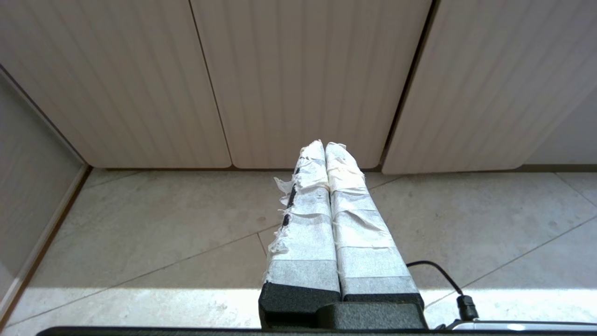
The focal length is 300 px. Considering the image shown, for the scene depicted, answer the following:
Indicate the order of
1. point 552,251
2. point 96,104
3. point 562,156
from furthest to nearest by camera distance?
point 562,156 > point 552,251 > point 96,104

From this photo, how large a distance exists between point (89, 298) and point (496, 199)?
3.686 feet

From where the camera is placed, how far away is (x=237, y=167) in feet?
3.141

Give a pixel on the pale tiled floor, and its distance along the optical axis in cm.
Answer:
(153,224), 84.1 cm

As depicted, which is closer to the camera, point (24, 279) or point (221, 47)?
point (221, 47)

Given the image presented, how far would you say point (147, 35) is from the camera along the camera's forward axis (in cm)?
57.0

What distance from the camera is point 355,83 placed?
2.176ft

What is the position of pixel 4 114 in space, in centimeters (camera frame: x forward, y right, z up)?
(69.0, -67.6, 13.6)

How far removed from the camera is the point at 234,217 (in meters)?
0.857

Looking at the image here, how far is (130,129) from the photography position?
77.1cm

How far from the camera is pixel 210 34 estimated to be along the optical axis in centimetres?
57.0

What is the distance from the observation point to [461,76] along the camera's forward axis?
25.51 inches

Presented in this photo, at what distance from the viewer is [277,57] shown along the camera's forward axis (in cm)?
61.1

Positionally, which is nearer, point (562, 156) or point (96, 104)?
point (96, 104)

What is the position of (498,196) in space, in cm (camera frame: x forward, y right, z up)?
(90.8, 59.4, -6.7)

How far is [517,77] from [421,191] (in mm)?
387

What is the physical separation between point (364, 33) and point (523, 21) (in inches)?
11.28

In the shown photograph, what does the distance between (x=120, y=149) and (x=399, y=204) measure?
2.636 ft
